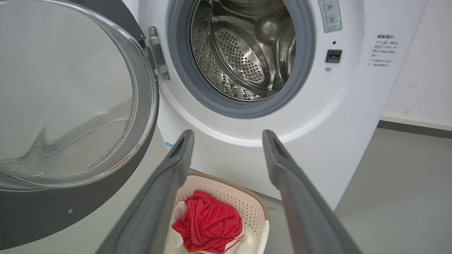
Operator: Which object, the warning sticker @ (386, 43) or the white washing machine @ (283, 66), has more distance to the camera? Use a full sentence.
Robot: Of the pair the warning sticker @ (386, 43) and the white washing machine @ (283, 66), the one farther out is the white washing machine.
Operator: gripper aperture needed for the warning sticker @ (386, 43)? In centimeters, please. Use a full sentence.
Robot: A gripper closing on the warning sticker @ (386, 43) needs an opening of about 3.2cm.
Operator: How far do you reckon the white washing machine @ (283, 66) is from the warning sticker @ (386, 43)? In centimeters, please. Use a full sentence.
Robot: The white washing machine @ (283, 66) and the warning sticker @ (386, 43) sit about 49.5cm from each other.
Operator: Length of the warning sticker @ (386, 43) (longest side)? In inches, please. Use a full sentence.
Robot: Measured along its longest side, the warning sticker @ (386, 43) is about 1.8in.
